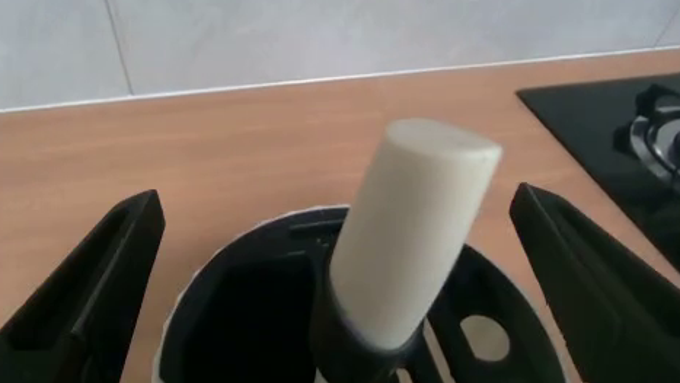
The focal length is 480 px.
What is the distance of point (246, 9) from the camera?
58.3 cm

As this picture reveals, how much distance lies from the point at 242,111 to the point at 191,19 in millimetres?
123

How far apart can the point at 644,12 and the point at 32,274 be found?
2.929ft

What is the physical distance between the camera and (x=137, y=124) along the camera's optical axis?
0.55 meters

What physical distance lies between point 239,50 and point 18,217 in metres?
0.33

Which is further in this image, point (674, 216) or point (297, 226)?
point (674, 216)

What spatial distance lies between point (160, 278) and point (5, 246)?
156mm

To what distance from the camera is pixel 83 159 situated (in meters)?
0.50

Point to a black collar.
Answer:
[361,360]

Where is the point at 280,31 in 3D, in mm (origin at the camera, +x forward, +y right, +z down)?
(615, -77, -204)

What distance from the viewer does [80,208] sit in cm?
44.9

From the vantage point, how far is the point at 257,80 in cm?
64.7

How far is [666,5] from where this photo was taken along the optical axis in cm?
77.6

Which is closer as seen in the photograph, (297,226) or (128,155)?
(297,226)

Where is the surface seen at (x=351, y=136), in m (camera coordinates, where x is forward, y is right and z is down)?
(0.580, 0.013, -0.066)

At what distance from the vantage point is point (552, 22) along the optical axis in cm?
73.4

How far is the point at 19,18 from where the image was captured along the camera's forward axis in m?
0.51
